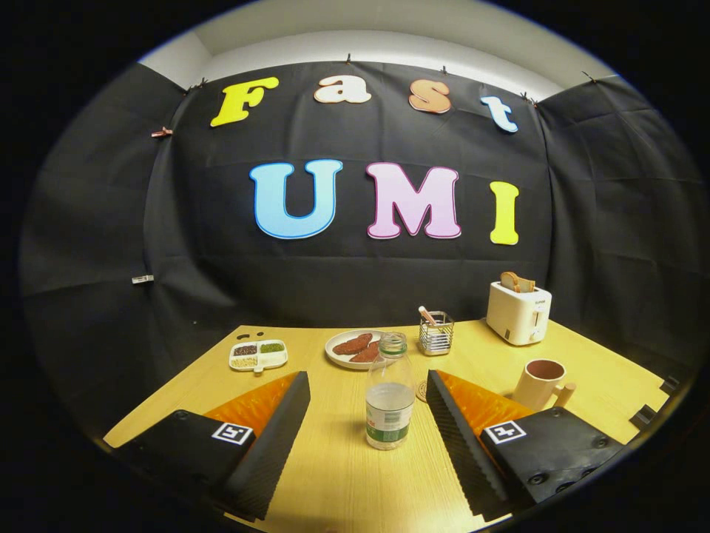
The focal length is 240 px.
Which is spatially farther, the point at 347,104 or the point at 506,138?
the point at 506,138

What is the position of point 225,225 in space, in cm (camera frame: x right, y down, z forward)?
(-44.8, -16.6, 74.5)

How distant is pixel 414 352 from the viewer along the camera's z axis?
0.571 m

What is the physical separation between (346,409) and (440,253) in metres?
0.668

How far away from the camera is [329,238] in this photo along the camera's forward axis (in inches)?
30.68

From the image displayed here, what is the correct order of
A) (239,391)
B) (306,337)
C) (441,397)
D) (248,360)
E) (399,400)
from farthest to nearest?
1. (306,337)
2. (248,360)
3. (239,391)
4. (399,400)
5. (441,397)

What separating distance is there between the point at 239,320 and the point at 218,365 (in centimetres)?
32.6

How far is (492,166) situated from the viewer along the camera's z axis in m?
0.851

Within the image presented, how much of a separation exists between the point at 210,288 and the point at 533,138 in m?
1.753

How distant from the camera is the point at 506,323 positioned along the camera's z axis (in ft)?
1.875

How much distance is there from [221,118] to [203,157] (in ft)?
0.725

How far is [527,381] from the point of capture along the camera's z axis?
25.0cm

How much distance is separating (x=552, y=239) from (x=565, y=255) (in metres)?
0.125

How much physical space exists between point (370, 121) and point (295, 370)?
0.963m

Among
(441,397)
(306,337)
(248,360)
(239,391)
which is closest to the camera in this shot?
(441,397)

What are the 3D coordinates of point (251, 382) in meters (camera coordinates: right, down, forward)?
(-0.223, 0.272, 0.418)

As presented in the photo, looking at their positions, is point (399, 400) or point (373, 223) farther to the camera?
point (373, 223)

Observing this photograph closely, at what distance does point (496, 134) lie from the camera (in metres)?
0.842

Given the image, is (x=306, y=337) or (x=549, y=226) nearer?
(x=306, y=337)

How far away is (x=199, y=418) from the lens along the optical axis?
0.065 m

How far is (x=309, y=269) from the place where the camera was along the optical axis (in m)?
0.780

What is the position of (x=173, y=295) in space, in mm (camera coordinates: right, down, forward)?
(-699, 113, 729)

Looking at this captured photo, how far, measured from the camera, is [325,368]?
0.504 meters
